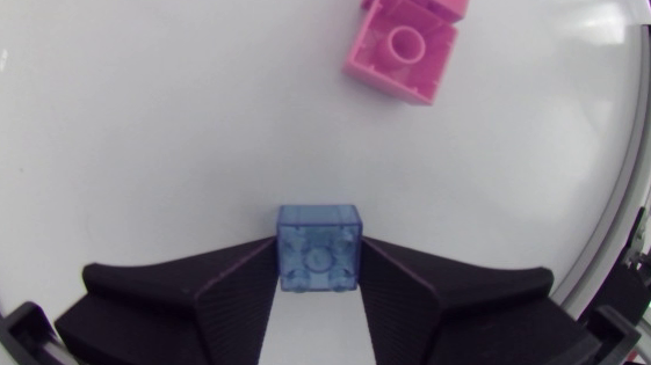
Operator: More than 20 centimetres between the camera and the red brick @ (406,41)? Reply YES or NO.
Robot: NO.
